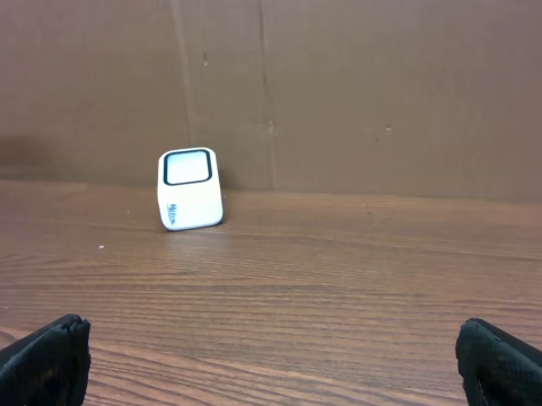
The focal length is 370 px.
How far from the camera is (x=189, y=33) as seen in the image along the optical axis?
22.99 inches

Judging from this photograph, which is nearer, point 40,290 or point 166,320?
point 166,320

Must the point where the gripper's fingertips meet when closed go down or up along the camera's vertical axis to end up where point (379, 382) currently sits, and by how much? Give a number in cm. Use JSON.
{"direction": "down", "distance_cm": 10.9}

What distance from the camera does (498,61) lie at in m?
0.488

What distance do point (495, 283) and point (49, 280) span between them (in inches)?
20.36

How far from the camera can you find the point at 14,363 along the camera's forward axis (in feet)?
0.231

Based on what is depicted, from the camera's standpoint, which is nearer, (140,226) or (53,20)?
(140,226)

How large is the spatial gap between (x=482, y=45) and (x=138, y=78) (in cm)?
54.3

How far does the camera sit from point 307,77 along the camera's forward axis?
56.5 cm

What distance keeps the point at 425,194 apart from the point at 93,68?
618 mm

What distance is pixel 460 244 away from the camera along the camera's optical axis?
46.2cm

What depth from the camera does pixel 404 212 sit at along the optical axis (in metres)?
0.550

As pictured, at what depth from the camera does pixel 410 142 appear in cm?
56.7

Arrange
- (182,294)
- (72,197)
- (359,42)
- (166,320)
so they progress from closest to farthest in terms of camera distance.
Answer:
(166,320) → (182,294) → (359,42) → (72,197)

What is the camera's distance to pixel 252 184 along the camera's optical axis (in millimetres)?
672

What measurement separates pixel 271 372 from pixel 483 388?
0.249 metres

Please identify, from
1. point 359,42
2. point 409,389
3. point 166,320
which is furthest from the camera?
point 359,42

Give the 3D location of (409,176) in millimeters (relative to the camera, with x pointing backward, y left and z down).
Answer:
(-589, -226, -43)

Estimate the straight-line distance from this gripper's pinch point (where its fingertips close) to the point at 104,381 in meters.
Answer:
0.283

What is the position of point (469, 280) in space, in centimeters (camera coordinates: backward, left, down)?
(-39.5, -21.9, 8.5)

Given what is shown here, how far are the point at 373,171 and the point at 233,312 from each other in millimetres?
348

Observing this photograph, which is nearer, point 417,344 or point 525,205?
point 417,344

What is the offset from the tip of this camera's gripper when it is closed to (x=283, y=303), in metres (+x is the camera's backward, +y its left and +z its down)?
(-0.287, -0.011, 0.071)

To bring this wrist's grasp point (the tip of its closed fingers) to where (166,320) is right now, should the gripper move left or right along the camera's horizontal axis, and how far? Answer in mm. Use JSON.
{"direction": "left", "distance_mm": 108}

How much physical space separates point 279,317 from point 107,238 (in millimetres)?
307

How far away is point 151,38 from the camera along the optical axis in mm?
605

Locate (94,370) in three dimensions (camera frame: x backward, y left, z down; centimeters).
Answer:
(-32.2, 15.4, 14.6)
